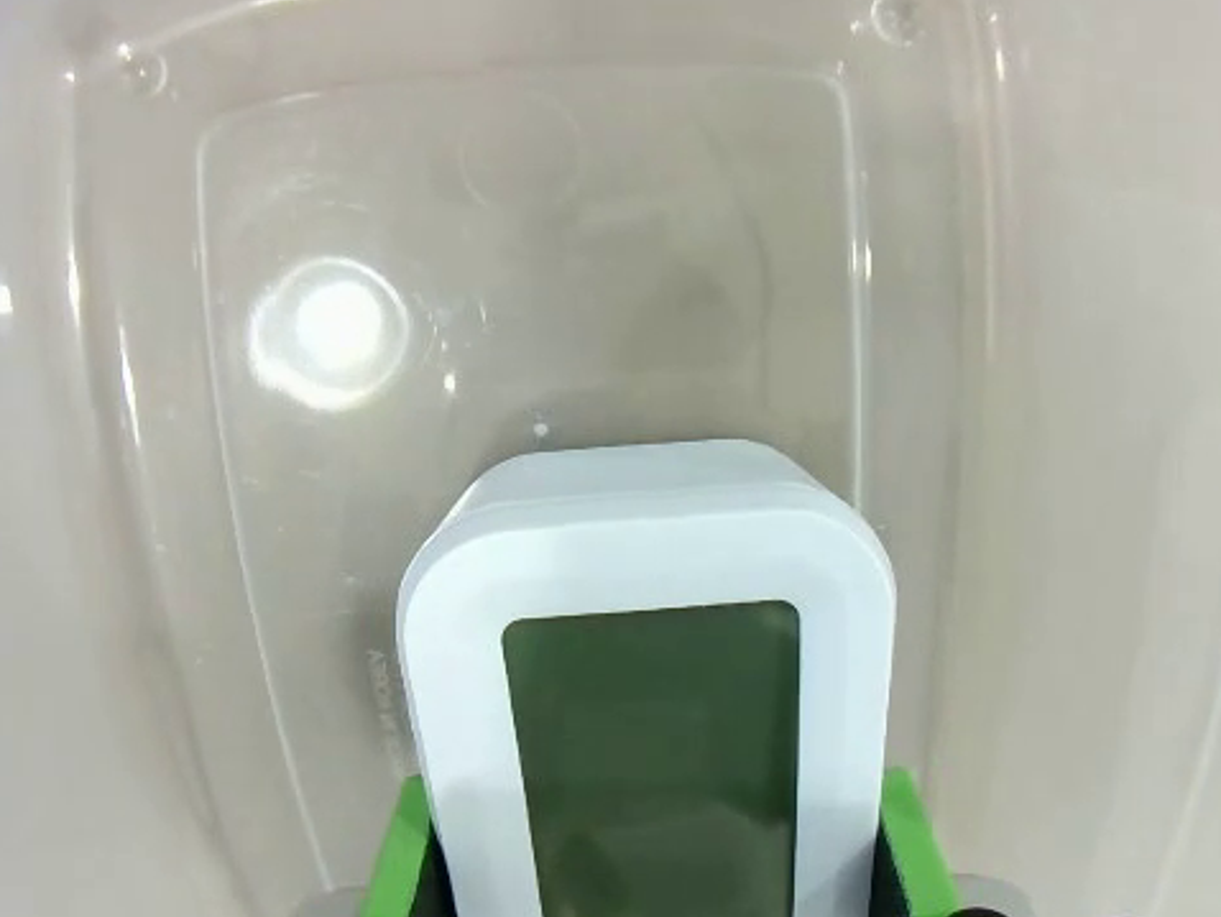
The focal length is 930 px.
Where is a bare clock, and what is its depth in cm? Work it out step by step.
Position in the image: (647, 765)
Edges: (426, 780), (878, 776)
Span in pixels = √((878 - 426)² + (780 - 776)²) = 452 px
Actual span ≈ 6.0 cm
Distance from the camera = focal length · actual span / span in pixels = 930 · 6.0 / 452 = 12.3 cm
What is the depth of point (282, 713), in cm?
17.7
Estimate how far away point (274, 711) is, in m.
0.177
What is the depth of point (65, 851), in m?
0.186
